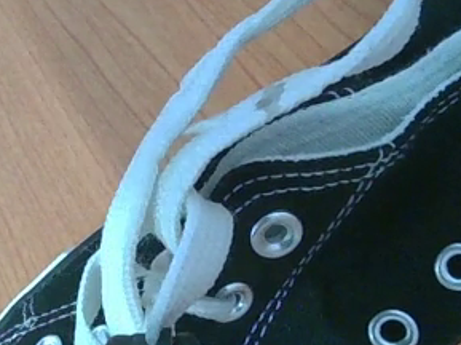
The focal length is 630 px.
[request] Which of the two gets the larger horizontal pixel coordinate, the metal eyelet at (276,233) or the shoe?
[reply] the shoe
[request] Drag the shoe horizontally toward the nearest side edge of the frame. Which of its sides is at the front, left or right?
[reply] right
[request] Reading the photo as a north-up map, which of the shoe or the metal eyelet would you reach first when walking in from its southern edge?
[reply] the metal eyelet
